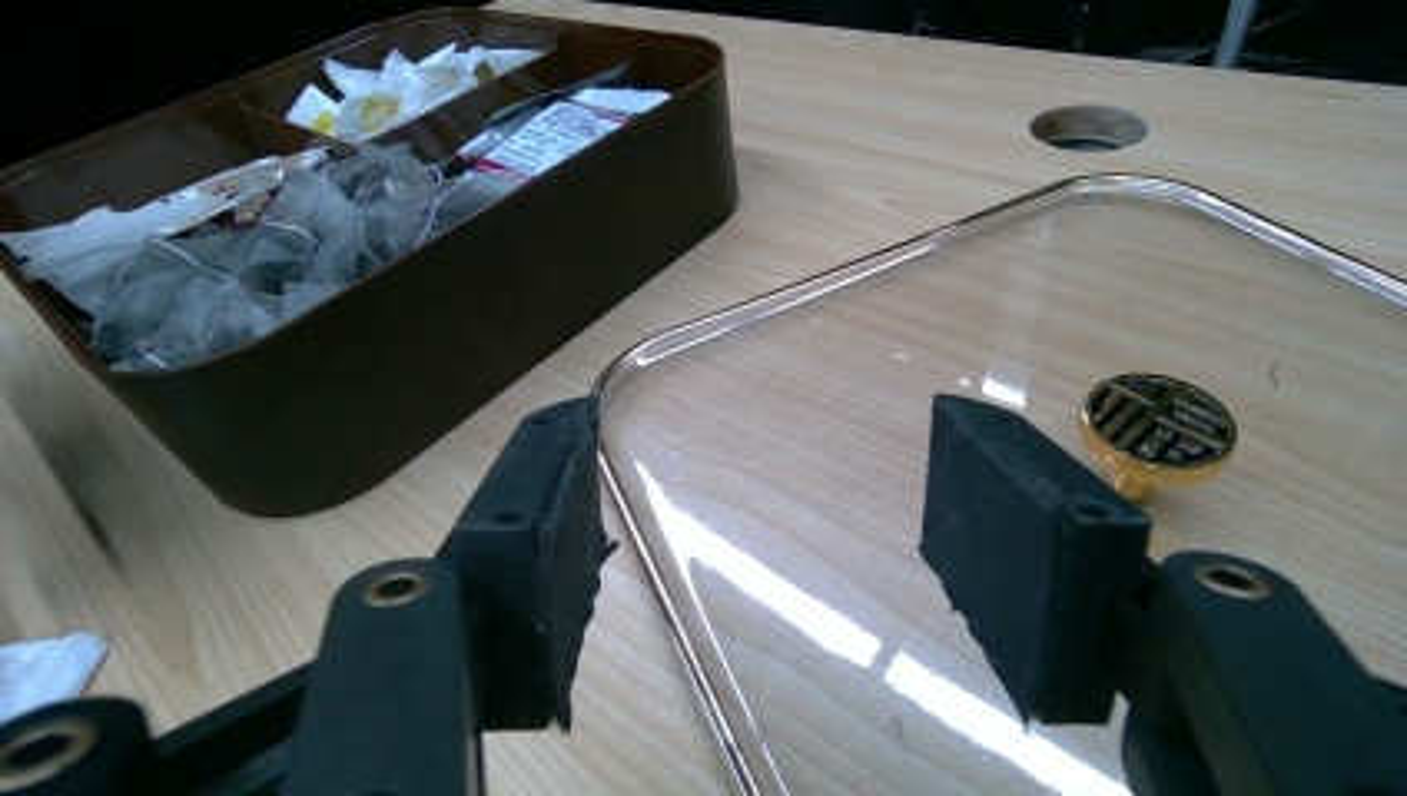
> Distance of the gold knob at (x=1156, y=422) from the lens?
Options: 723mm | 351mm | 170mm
170mm
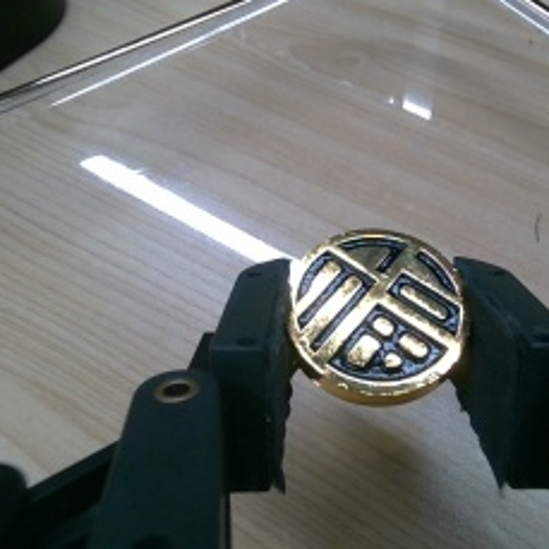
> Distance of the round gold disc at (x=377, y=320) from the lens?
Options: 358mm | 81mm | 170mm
81mm
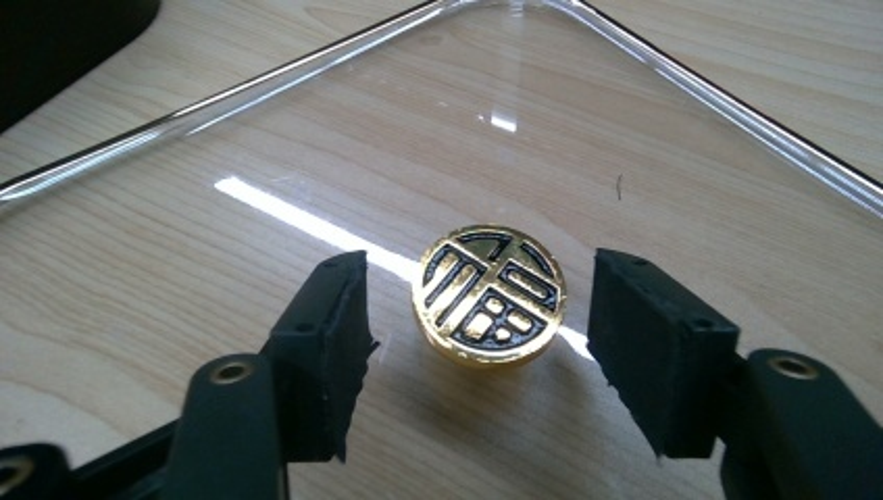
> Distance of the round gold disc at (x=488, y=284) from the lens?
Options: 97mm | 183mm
97mm
